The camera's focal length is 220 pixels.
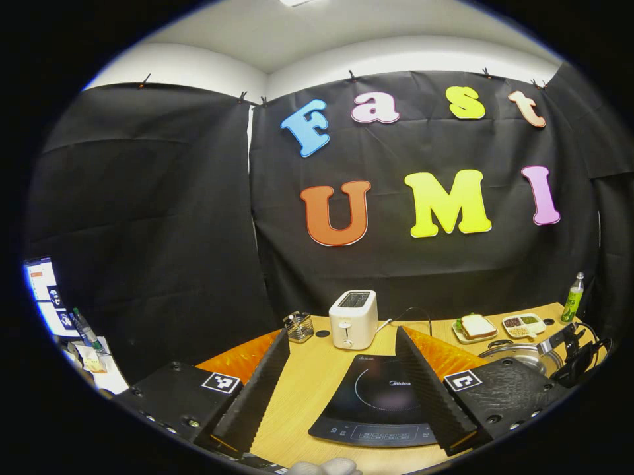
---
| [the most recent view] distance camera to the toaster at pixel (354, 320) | 53.5cm. |
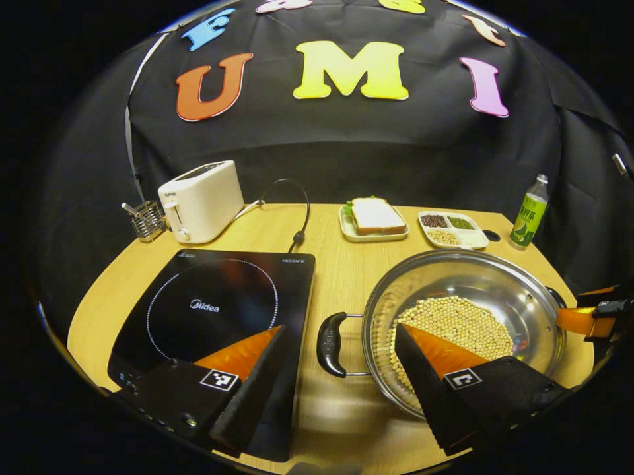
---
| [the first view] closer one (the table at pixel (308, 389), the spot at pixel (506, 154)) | The table at pixel (308, 389). |
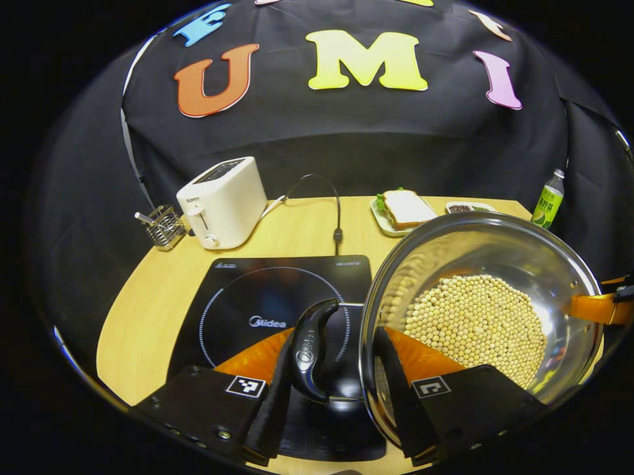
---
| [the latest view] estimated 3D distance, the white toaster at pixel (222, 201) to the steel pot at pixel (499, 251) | 43.7cm. |
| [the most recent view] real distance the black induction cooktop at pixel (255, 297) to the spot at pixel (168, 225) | 36.3cm. |
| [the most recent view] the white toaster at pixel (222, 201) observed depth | 36.3cm. |
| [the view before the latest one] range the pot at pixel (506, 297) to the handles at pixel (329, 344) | 27.0cm. |
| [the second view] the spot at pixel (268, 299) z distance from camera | 24.7cm. |
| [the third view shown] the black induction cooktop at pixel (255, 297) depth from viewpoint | 26.8cm. |
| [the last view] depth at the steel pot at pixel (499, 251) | 17.1cm. |
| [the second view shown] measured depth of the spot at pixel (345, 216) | 50.3cm. |
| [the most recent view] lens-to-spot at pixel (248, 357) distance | 9.4cm. |
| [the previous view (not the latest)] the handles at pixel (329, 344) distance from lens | 16.7cm. |
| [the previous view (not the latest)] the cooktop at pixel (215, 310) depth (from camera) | 22.8cm. |
